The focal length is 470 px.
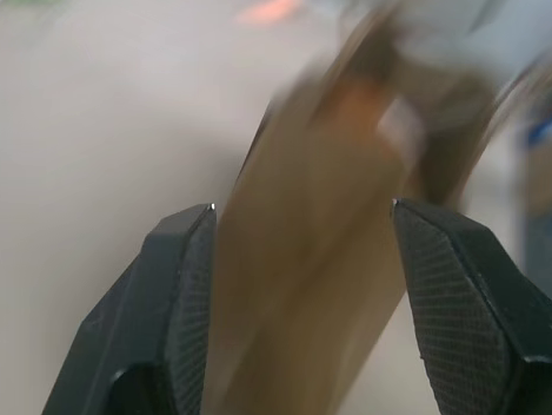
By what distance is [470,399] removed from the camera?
6.8cm

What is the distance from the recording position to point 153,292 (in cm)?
6.5

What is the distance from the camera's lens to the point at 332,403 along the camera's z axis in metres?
0.15

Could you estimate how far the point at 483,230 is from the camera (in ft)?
0.26

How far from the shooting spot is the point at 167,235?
0.08 m

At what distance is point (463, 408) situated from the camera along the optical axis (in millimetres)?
71

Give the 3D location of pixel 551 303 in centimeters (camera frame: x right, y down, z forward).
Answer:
(3.9, 1.3, 6.5)

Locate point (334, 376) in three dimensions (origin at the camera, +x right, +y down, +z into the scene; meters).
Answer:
(0.019, 0.054, 0.149)

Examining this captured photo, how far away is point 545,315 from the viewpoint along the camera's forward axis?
6.2cm

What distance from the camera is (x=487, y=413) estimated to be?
0.208 ft

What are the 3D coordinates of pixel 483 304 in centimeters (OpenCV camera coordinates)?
(2.9, 1.3, 6.4)

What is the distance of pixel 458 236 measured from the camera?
77mm
